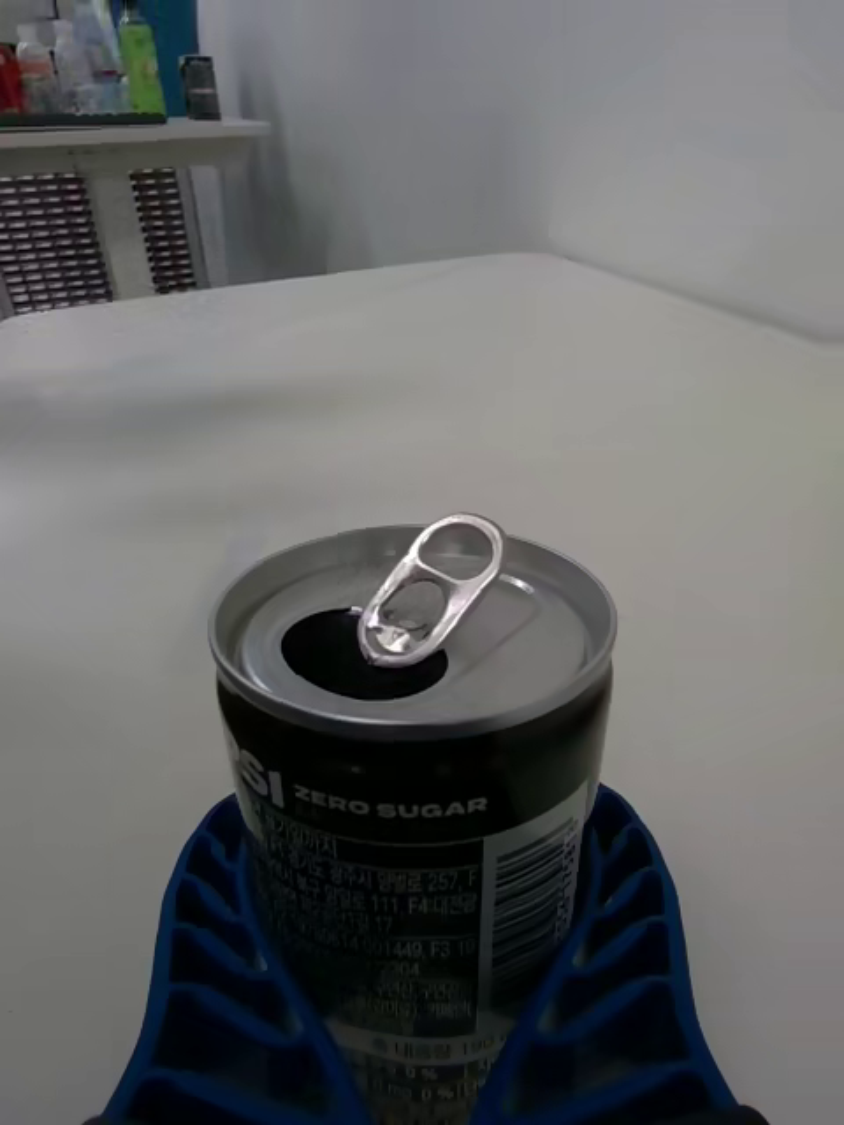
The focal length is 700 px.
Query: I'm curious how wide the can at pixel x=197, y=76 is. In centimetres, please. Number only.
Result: 6.3
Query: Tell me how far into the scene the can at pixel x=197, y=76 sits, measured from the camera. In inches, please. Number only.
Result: 53.5
